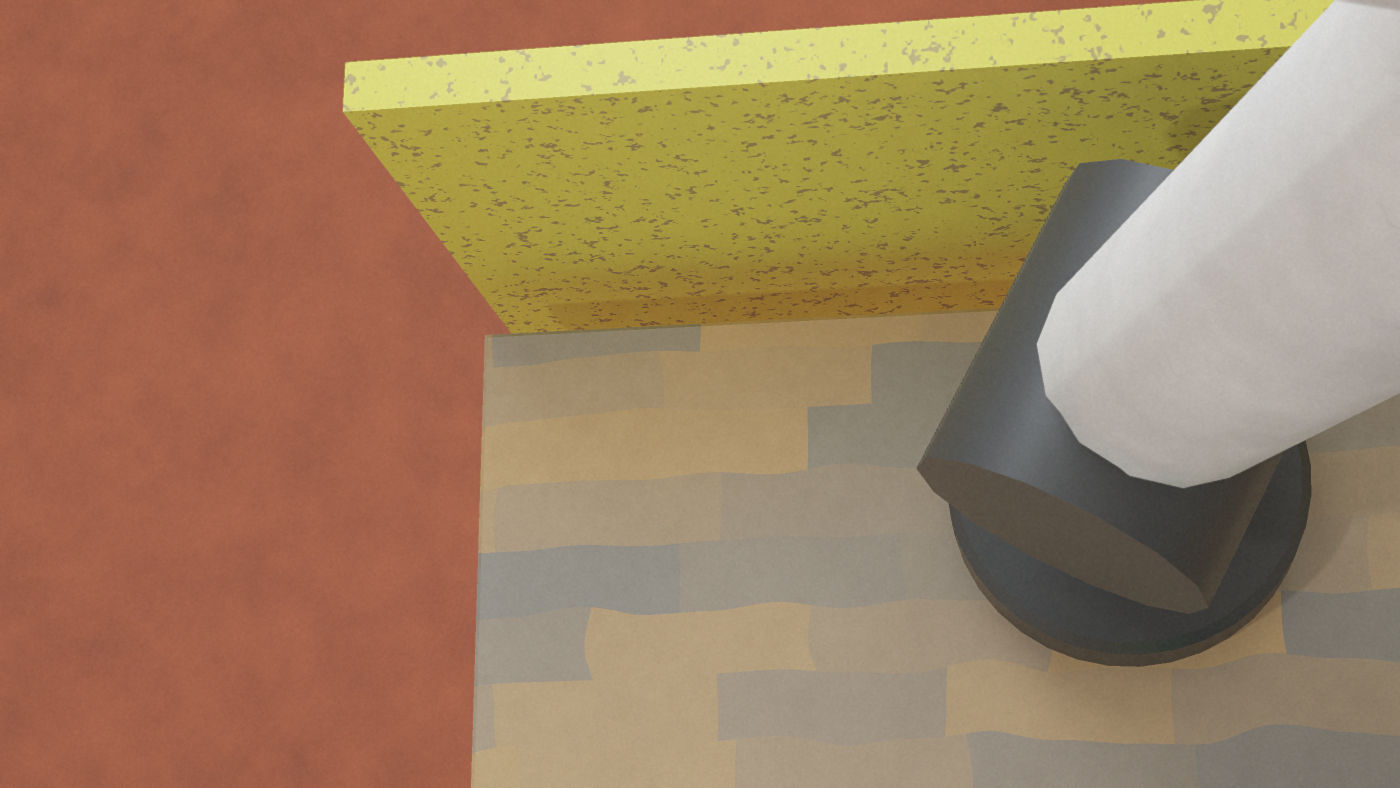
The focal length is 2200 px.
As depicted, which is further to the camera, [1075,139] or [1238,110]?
[1075,139]

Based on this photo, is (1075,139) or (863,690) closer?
(1075,139)

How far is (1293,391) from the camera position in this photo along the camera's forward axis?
549 millimetres

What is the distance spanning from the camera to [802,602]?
0.906 metres

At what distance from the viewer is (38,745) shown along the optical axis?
1.718 metres

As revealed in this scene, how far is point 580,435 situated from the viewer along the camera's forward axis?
0.943 m

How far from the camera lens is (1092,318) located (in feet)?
2.111

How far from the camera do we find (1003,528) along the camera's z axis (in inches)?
30.62

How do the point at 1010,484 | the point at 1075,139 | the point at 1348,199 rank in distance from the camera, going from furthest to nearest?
the point at 1075,139
the point at 1010,484
the point at 1348,199

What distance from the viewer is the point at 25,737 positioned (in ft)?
5.647

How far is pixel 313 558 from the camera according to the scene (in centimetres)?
172.6

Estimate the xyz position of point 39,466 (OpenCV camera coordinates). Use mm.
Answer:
(-537, 59, 1788)

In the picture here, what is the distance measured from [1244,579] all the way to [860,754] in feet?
0.548

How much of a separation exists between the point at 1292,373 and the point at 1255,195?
0.205ft

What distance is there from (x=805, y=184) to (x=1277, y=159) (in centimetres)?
41.6

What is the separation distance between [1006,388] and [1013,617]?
176 mm

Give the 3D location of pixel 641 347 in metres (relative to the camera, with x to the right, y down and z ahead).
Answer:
(-0.025, -0.020, 0.950)

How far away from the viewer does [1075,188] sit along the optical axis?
2.461ft

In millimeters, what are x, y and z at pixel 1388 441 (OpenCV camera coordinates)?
(278, 19, 887)

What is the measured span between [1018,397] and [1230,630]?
0.196 meters

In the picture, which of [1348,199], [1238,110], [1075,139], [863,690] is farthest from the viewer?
[863,690]

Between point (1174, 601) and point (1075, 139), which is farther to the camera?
point (1075, 139)

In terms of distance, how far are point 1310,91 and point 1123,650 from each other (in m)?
0.429
